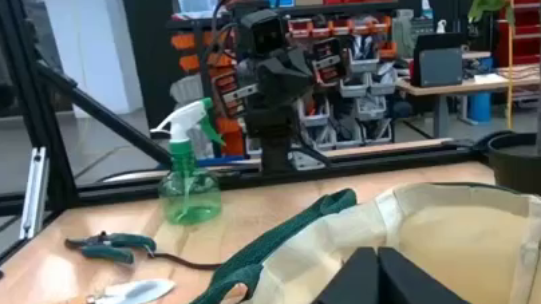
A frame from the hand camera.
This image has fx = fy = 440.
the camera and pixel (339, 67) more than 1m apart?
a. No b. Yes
a
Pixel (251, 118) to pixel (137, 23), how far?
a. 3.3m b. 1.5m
a
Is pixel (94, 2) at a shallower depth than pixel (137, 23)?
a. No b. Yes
a
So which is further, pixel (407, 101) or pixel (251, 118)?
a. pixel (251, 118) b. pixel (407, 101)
b
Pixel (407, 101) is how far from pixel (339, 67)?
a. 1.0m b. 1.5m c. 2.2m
c
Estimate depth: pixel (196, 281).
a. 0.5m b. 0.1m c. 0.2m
a
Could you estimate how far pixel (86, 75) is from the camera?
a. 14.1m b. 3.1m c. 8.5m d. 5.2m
d
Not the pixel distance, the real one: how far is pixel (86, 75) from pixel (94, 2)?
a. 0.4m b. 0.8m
b
